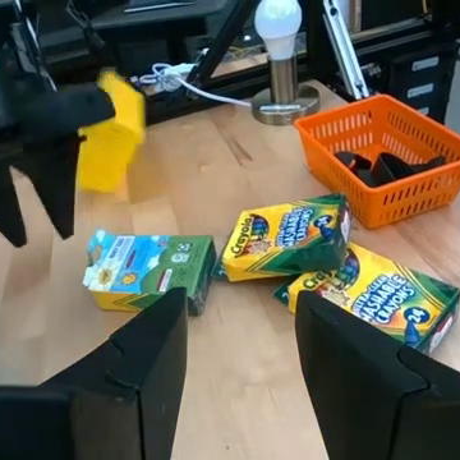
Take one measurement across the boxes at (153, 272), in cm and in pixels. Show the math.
Physical size ≈ 11.1 cm
Opposite edges: (86, 269), (210, 275)
Size in the image = √((210 - 86)² + (275 - 269)²) = 124 px
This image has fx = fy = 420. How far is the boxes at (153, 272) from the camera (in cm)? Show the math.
Distance from the camera = focal length · physical size / size in the image = 420 · 11.1 / 124 = 37.6 cm
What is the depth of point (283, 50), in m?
0.534
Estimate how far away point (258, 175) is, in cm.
48.5
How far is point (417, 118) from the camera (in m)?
0.411
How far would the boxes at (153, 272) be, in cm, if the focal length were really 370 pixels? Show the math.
Distance from the camera = focal length · physical size / size in the image = 370 · 11.1 / 124 = 33.1 cm
